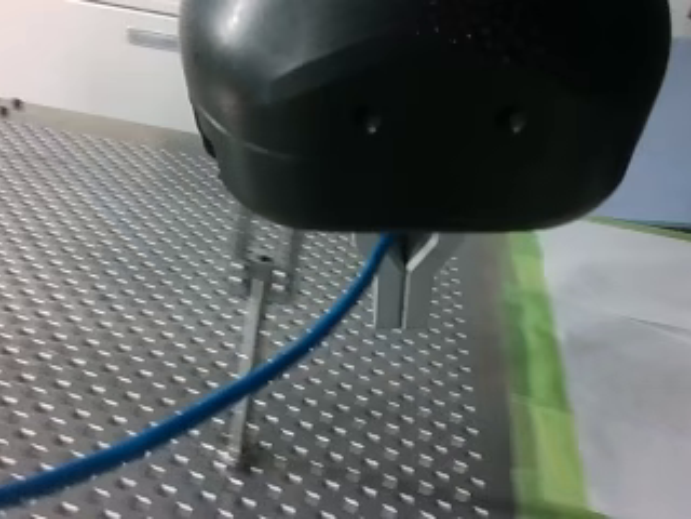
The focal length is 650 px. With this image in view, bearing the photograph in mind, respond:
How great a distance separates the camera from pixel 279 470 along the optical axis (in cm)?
34.4

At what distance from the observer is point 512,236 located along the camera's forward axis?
2.129ft

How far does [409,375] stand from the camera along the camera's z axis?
431mm

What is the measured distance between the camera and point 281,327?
45.8cm

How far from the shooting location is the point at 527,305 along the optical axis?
1.756ft

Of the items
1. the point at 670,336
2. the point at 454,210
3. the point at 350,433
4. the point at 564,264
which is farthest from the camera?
the point at 564,264

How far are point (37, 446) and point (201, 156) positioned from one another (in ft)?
1.35

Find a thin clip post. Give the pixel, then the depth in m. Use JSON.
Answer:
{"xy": [253, 325], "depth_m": 0.304}

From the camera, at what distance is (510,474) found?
0.37 metres

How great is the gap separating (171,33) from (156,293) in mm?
803

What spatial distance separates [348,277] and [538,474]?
219 mm

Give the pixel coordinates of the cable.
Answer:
(210, 407)

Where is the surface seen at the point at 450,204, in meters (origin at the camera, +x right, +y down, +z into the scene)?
(0.014, -0.007, 0.089)

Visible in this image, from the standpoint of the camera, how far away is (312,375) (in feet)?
1.36

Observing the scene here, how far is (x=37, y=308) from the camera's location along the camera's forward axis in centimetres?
43.1

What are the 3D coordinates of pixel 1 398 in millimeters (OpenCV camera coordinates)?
(-187, 76, 357)

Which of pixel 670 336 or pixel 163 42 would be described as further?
pixel 163 42

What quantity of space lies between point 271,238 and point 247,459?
0.819 feet

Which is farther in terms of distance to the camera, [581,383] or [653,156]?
[653,156]
